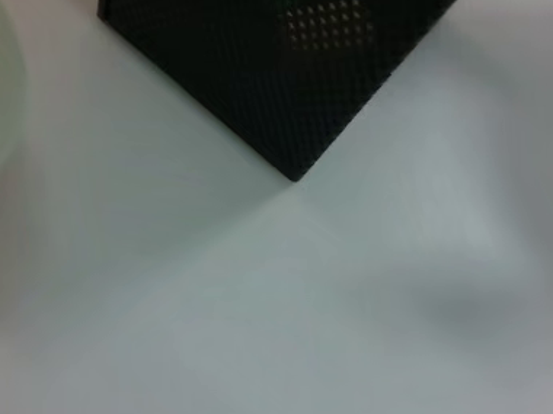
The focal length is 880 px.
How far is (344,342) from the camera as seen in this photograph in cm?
22.9

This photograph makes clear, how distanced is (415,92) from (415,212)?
3.6 centimetres

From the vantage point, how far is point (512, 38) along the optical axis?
271mm

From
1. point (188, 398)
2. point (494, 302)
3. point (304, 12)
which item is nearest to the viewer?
point (304, 12)

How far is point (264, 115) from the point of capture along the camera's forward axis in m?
0.221

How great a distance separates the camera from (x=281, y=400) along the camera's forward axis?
220mm

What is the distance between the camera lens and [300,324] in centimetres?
22.7

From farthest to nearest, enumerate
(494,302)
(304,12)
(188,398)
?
(494,302) > (188,398) > (304,12)

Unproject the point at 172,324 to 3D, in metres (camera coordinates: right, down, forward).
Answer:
(-0.026, 0.029, 0.218)

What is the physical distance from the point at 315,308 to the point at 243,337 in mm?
21

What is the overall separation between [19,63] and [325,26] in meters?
0.062

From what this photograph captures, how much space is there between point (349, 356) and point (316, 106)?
0.066m

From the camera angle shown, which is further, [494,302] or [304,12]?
[494,302]

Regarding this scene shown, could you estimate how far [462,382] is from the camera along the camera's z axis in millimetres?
233

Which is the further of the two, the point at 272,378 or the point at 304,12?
the point at 272,378

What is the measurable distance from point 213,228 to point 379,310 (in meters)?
0.048

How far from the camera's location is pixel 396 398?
22.7 cm

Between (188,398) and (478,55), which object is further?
(478,55)

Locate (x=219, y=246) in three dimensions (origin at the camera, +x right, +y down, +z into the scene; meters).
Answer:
(-0.015, 0.010, 0.228)

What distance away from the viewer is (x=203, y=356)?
0.218 metres

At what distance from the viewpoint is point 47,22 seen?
23.4 cm

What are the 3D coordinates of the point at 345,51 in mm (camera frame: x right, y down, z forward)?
(14, -32, 184)

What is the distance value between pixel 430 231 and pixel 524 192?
0.103 ft
